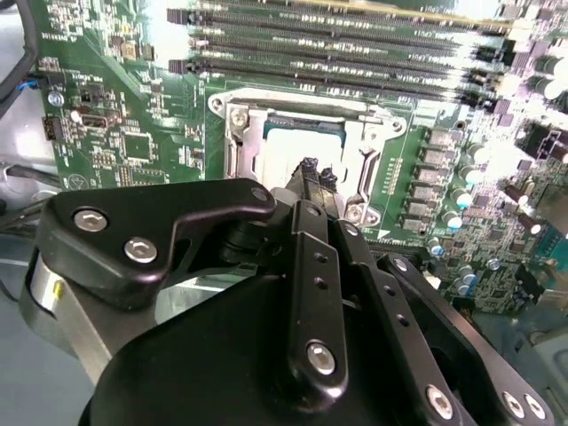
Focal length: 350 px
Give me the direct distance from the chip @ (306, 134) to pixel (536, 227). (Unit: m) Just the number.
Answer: 0.137
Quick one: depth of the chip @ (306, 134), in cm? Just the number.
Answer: 18.0
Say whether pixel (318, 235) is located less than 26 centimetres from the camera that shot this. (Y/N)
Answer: Y
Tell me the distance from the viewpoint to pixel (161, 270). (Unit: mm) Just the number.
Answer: 71
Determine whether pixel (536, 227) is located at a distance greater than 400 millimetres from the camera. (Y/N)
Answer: N
